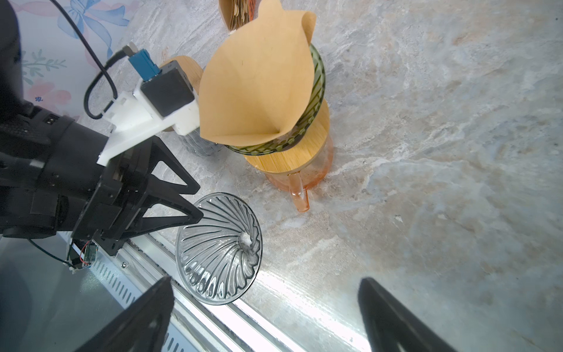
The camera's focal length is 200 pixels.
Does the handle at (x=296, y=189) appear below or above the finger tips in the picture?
above

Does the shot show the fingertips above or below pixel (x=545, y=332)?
above

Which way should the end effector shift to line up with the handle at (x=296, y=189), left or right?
right

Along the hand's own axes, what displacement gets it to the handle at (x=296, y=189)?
3.4 centimetres right; 2.2 centimetres down; 12.3 centimetres forward

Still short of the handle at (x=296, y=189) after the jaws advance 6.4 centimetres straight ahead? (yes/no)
yes

